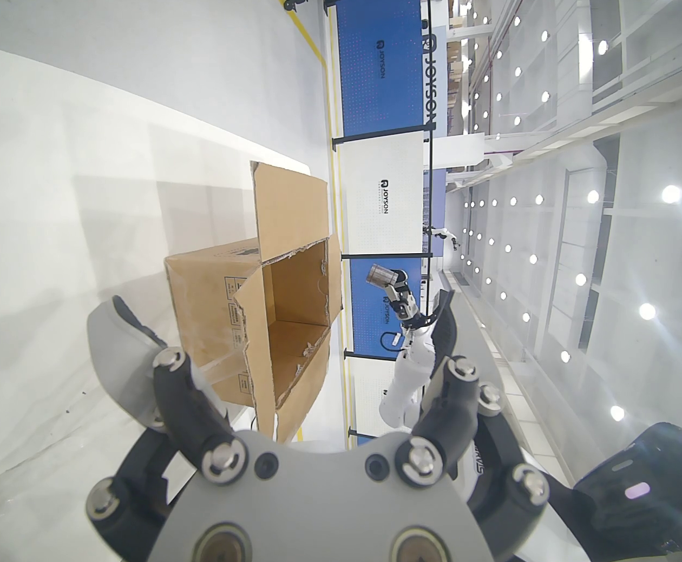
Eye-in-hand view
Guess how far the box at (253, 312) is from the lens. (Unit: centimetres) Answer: 30.7 cm
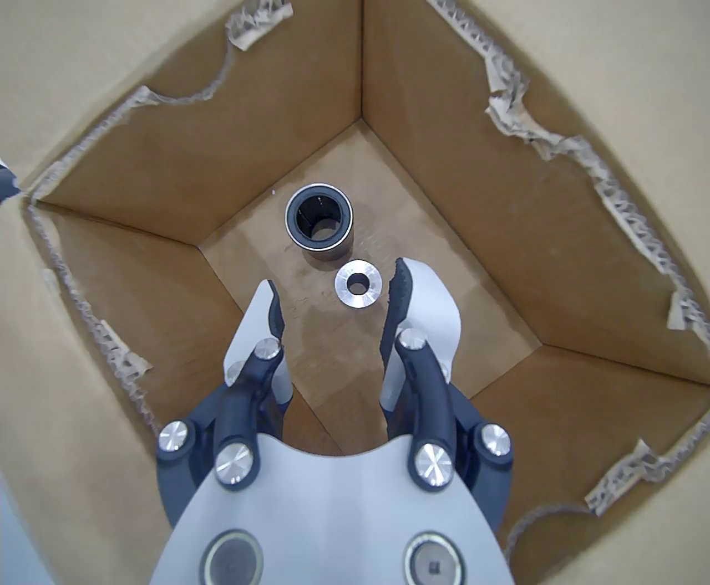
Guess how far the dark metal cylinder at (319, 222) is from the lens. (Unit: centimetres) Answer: 24.7 cm
